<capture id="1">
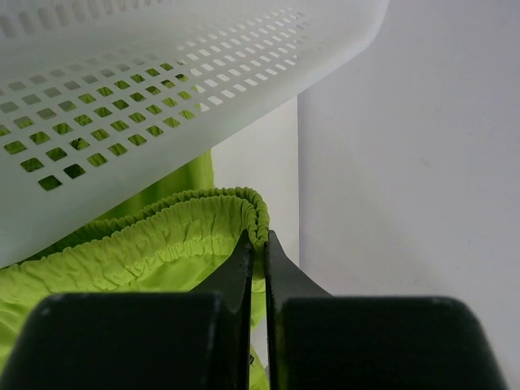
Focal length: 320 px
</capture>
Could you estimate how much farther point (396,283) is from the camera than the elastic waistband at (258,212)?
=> 37.8 cm.
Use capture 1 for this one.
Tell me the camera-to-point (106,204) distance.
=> 13.8 cm.
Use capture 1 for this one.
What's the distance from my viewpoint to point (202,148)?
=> 16.9 cm.
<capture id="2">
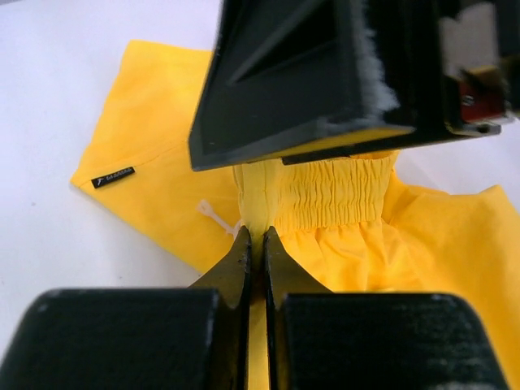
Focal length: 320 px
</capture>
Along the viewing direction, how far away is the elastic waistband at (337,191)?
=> 22.5 cm.
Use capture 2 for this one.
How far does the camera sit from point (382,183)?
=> 23.6 cm.
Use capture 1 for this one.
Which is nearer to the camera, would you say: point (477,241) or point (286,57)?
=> Point (286,57).
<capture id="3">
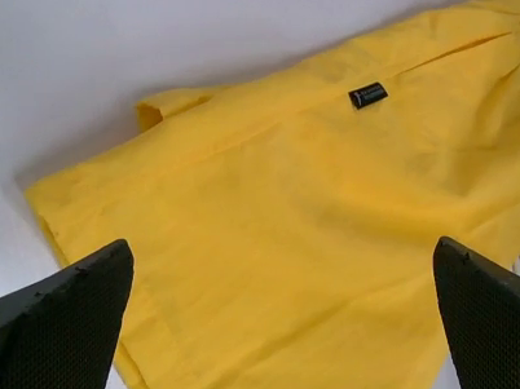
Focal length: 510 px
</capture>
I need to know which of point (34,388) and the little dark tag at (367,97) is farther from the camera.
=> The little dark tag at (367,97).
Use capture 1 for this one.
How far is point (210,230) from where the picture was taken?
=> 17.4 cm.
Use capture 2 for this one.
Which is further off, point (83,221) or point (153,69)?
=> Point (153,69).
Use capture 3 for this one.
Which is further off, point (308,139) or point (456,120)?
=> Point (456,120).
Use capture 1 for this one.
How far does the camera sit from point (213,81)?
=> 19.1 cm.
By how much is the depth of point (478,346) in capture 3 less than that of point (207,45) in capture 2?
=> 30.8 cm.
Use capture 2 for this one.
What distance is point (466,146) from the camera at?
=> 36.4 cm.
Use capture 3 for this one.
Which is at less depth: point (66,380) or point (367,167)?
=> Point (66,380).
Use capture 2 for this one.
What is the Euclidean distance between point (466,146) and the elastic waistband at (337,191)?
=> 23.9 cm.
